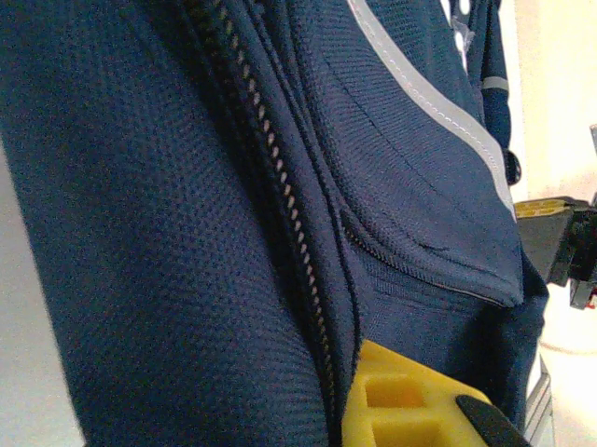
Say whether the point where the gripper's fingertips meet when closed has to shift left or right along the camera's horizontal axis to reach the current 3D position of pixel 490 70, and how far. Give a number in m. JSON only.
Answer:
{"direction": "right", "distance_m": 0.225}

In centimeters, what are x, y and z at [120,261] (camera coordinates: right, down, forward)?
(-2.5, 0.5, 5.1)

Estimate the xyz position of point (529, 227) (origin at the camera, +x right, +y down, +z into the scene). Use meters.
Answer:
(0.177, 0.004, 0.280)

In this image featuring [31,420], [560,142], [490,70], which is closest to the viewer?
[31,420]

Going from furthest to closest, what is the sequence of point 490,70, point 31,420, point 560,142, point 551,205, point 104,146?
point 560,142 → point 490,70 → point 551,205 → point 31,420 → point 104,146

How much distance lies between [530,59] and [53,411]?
716mm

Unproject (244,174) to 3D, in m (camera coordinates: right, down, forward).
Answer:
(-0.009, -0.008, 0.062)

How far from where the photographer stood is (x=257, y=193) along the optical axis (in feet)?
0.21

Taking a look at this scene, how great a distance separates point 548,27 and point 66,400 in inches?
28.56

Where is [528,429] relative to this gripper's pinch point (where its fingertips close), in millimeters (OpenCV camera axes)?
(354, 286, 468)

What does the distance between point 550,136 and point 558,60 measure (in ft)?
0.37

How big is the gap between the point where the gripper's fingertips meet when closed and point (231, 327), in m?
0.04

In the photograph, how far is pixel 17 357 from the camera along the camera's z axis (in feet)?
0.43

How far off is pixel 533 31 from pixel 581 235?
456mm

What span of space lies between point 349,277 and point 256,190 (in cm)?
2.4

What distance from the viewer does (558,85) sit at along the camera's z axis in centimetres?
56.0

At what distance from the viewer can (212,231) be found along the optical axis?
56 mm

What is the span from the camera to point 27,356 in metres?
0.13

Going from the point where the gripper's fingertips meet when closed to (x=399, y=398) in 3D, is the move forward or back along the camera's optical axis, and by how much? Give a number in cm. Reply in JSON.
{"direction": "back", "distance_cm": 2.9}

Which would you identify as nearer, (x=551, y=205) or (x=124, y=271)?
(x=124, y=271)

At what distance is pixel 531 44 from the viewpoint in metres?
0.57

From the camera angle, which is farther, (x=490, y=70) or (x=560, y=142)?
(x=560, y=142)

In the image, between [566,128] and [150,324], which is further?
[566,128]

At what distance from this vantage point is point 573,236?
0.27 meters

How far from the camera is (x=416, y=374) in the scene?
0.07 meters

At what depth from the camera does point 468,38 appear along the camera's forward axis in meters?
0.37
